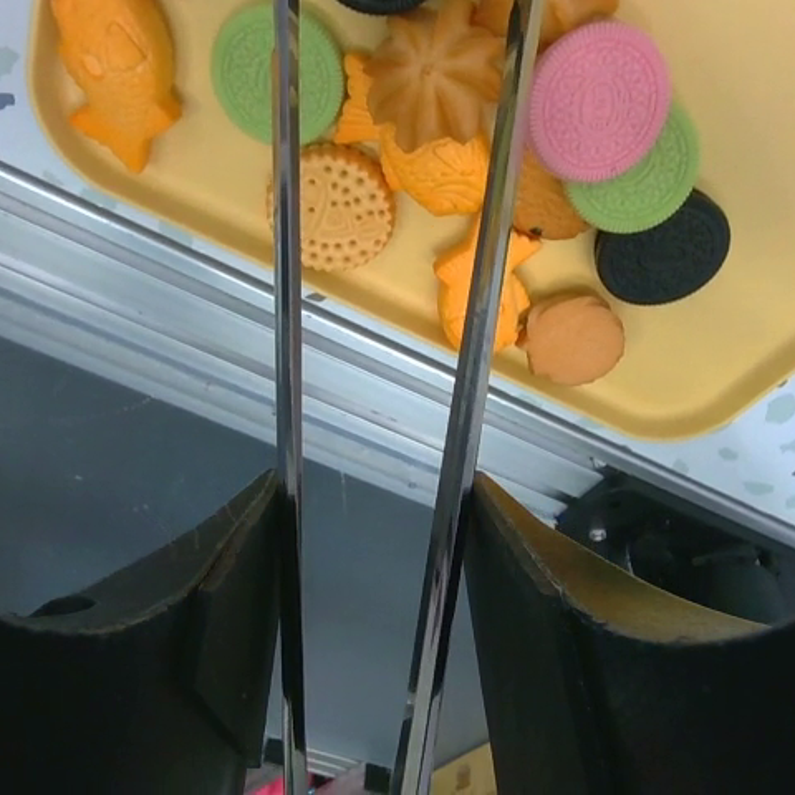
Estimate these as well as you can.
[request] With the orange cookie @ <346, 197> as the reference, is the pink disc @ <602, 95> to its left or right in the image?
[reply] Right.
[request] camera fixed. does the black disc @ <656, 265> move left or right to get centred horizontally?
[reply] Left.
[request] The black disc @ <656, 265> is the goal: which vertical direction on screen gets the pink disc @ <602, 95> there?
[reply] Down.
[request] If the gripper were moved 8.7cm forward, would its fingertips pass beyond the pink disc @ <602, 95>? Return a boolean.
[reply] False
